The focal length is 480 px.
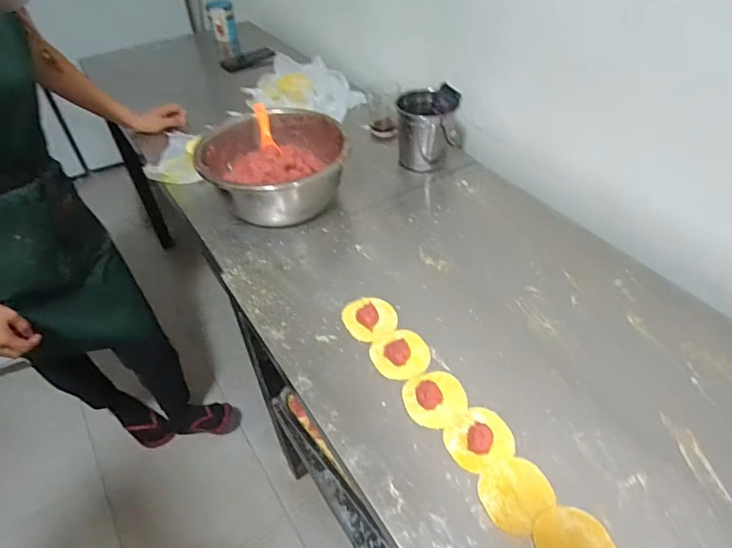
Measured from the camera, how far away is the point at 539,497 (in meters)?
0.544

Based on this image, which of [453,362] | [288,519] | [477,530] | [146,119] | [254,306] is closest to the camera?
[477,530]

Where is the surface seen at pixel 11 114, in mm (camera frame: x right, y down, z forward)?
(-584, -263, 784)

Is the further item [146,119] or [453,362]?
[146,119]

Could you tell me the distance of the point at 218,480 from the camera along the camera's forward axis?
1292mm

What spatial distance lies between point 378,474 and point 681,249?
710 millimetres

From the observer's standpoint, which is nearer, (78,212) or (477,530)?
(477,530)

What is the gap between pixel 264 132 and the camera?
0.894 m

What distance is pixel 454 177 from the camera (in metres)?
1.004

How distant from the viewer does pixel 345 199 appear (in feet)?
3.231

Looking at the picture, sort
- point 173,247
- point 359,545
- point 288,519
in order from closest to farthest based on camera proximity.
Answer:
point 359,545 → point 288,519 → point 173,247

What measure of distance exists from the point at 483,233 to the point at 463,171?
0.210 meters

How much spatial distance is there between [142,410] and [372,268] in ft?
3.119

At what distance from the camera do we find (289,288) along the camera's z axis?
2.563 feet

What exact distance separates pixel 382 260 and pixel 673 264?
56.1 cm

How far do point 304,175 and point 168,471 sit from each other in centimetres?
93.3

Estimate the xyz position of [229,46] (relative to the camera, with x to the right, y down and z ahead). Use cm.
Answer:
(-45.4, -76.0, 158.3)

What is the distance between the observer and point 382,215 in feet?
2.988

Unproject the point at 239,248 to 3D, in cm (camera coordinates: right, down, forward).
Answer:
(-22.6, -4.6, 85.0)

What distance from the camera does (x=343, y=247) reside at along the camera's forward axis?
84.5cm

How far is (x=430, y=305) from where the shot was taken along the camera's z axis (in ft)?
2.476

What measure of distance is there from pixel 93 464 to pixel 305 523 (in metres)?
0.622

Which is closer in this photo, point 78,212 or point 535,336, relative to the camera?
point 535,336
